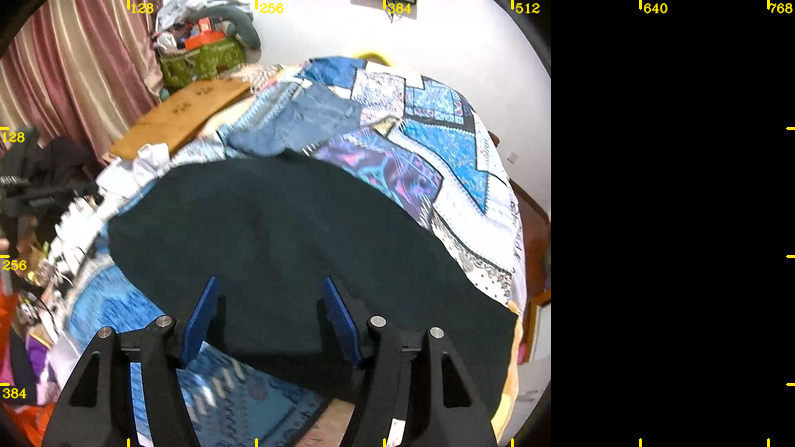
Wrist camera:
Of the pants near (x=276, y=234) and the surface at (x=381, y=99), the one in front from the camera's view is the pants near (x=276, y=234).
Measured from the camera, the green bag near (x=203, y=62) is 42.2 inches away.
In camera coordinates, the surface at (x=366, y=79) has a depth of 19.7 inches.
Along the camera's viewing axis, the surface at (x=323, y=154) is 11.6 inches out.
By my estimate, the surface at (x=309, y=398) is 4.2 inches from the camera.
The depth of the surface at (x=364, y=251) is 6.9 inches.
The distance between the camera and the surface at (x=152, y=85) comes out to 47.7 inches.
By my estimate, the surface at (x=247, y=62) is 54.1 inches from the camera.
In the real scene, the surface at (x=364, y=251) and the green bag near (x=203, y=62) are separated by 61.3 inches, point to point.
